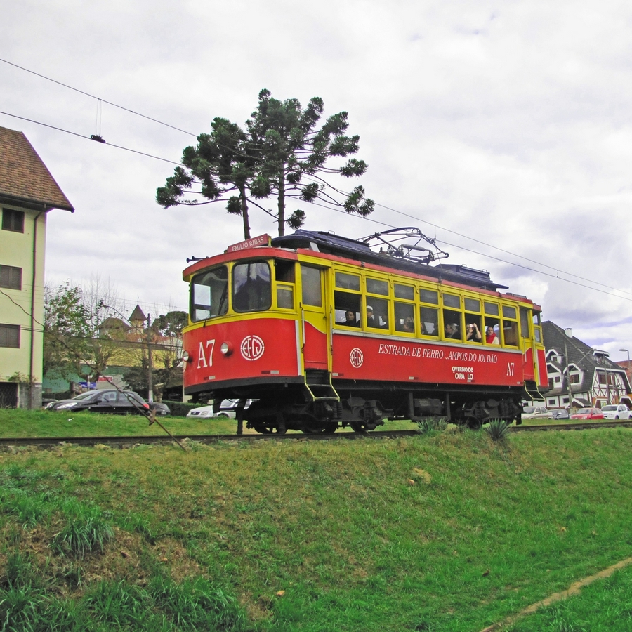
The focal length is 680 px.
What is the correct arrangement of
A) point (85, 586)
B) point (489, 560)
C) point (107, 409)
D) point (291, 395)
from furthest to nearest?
point (107, 409) → point (291, 395) → point (489, 560) → point (85, 586)

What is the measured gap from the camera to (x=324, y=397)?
11469 millimetres

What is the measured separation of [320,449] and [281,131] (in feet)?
63.1

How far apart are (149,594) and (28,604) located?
0.91 metres

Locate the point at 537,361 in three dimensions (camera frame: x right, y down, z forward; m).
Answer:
(5.71, 1.17, 17.45)

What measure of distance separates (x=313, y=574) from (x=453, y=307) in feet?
30.1

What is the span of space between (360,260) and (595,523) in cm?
618

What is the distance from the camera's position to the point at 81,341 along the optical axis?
1532 inches

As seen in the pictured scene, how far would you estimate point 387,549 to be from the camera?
707 centimetres

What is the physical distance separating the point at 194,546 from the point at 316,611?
1167 mm

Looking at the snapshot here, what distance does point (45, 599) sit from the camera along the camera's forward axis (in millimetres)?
4590

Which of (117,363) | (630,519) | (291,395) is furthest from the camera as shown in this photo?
(117,363)

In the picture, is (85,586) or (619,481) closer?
(85,586)

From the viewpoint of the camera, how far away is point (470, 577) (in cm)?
684

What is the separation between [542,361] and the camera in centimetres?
1766

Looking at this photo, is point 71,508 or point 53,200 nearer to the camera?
point 71,508

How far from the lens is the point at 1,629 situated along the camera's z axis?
4266mm

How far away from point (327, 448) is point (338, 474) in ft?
2.97

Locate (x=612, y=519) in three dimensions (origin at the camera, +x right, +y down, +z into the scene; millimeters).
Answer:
(4268, 2935, 9742)

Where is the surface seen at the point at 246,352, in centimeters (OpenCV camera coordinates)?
(-114, 60, 1105)

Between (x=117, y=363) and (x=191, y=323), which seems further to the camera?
(x=117, y=363)

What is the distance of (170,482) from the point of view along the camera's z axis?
6.79 metres

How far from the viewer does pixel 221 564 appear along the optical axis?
5.77 metres
